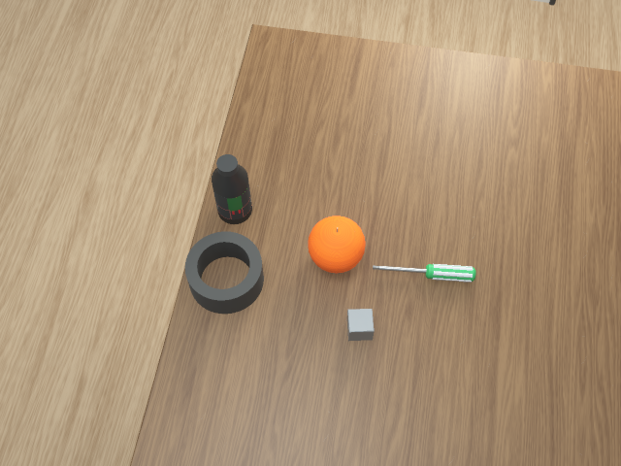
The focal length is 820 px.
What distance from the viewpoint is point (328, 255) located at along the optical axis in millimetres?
1174

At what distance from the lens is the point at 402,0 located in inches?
95.77

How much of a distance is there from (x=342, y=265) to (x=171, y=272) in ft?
2.989

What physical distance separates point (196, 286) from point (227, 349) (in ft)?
0.329

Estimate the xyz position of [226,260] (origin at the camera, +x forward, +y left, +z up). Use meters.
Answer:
(1.243, 0.126, -0.042)

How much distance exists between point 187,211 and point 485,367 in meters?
1.112

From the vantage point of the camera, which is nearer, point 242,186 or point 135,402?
point 242,186

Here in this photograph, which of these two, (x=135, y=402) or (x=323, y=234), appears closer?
(x=323, y=234)

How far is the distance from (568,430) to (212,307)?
1.702 feet

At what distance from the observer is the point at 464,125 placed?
1360 mm

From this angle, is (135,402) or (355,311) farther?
(135,402)

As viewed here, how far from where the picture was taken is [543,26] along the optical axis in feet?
7.807

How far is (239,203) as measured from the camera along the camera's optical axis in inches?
48.15

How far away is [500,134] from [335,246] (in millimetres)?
376

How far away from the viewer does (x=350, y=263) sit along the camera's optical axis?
118.5 cm

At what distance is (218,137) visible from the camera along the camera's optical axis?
7.216ft

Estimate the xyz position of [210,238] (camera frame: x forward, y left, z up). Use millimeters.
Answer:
(1207, 147, -8)

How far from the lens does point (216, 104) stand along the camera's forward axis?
2252 millimetres

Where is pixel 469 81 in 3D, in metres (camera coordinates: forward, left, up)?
(1.405, -0.270, 0.259)

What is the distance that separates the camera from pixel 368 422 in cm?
112.2

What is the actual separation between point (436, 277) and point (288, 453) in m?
0.332
